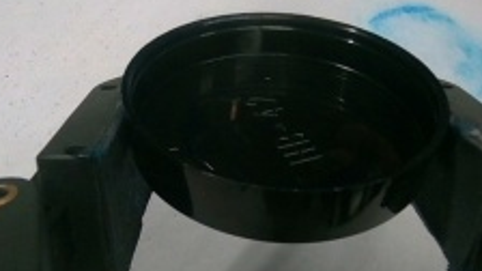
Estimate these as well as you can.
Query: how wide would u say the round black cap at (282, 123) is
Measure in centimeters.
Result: Around 5.8 centimeters across.
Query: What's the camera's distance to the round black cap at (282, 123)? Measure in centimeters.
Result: 10.0 centimeters from the camera.
